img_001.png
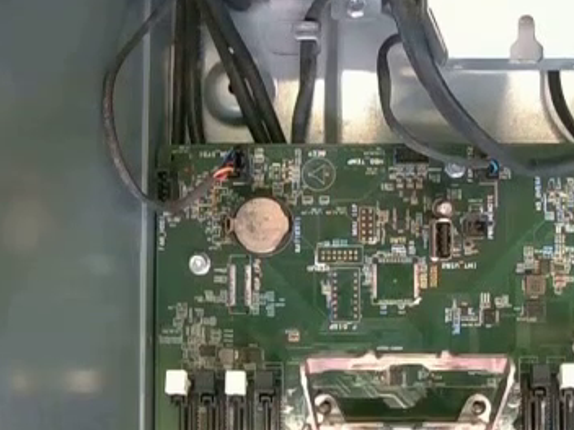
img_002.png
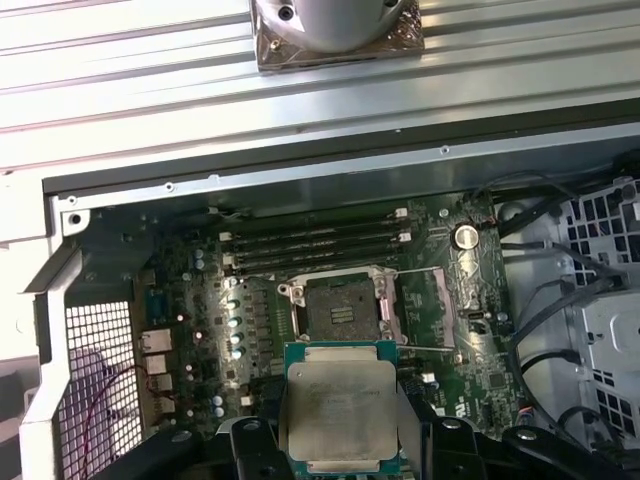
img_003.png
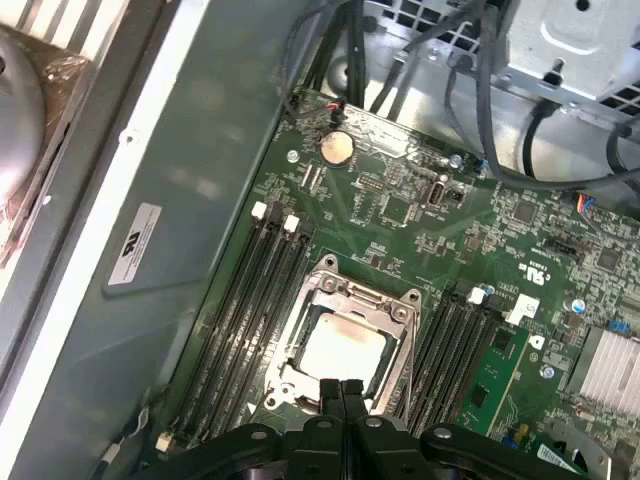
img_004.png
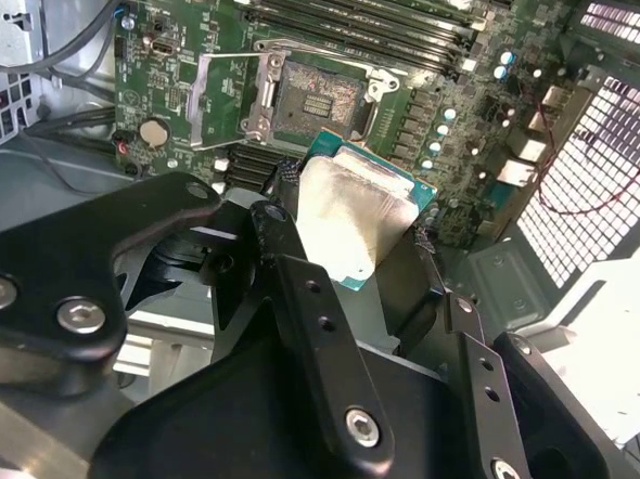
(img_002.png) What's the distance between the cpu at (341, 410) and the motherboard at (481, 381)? Around 22.0 cm, point to point.
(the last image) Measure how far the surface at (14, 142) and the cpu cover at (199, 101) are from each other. About 15.0 cm, straight-line.
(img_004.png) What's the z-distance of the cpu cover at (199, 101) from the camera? Somewhere near 30.9 cm.
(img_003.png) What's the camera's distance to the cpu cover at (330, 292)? Roughly 23.8 cm.
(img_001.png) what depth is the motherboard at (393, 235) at Depth: 23.5 cm.
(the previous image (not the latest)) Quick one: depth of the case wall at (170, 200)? Looks like 15.0 cm.
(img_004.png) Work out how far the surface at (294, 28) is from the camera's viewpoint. Roughly 27.9 cm from the viewpoint.
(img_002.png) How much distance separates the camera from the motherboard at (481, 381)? Approximately 33.0 cm.
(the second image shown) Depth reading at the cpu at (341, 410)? 15.8 cm.
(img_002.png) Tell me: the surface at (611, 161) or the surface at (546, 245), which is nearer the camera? Should be the surface at (611, 161).
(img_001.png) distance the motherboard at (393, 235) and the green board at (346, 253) ~1.9 cm
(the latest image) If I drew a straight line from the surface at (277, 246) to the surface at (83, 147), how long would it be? ~31.6 cm
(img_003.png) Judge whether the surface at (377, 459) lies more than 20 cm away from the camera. no
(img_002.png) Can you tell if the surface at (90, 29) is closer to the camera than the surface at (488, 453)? no
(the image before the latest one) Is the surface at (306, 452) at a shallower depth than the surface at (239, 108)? yes
